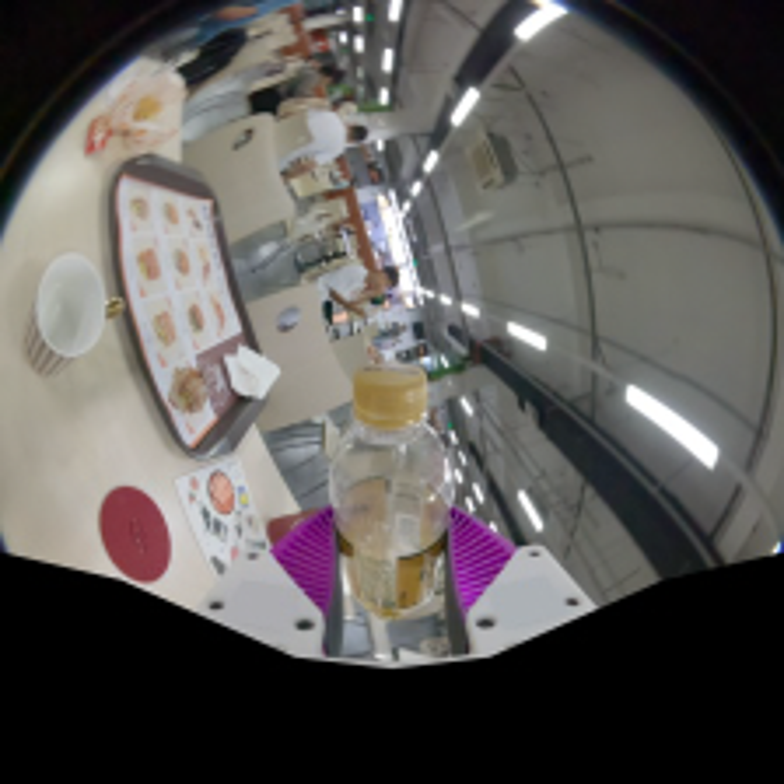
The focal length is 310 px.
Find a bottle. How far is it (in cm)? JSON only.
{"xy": [390, 477], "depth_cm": 9.8}
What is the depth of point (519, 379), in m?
5.155
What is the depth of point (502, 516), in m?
6.970
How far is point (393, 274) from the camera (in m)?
2.526
